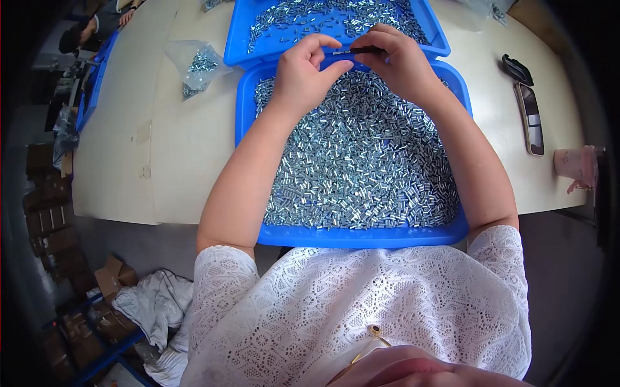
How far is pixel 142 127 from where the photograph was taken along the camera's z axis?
0.376m

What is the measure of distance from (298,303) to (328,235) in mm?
130

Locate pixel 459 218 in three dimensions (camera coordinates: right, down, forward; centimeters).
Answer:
(25.6, 2.8, 25.7)

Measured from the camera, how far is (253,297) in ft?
0.616

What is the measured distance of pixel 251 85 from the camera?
283 mm

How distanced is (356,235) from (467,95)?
0.307 meters

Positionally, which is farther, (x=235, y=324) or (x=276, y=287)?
(x=276, y=287)

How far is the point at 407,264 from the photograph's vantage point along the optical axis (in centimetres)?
23.3

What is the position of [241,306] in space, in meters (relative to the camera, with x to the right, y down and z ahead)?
(-0.064, 0.105, 0.172)

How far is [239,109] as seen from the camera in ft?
0.930

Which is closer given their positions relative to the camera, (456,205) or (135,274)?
(456,205)

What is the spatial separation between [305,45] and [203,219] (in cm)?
25.4

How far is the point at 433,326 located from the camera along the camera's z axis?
0.135 meters

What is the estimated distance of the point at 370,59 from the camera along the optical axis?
185 millimetres

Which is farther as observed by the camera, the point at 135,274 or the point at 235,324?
the point at 135,274

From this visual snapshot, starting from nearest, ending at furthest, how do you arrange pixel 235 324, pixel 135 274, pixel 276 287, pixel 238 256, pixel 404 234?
pixel 235 324
pixel 276 287
pixel 238 256
pixel 404 234
pixel 135 274

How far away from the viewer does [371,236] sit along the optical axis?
30.4 centimetres

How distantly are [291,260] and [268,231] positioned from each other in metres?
0.081

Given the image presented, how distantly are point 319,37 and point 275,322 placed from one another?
32.1 centimetres

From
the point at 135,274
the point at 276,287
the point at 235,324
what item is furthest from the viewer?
the point at 135,274

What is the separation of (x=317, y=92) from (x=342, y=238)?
0.216 meters

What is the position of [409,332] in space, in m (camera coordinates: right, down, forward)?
(0.103, 0.131, 0.147)

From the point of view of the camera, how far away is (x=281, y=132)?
0.230 meters
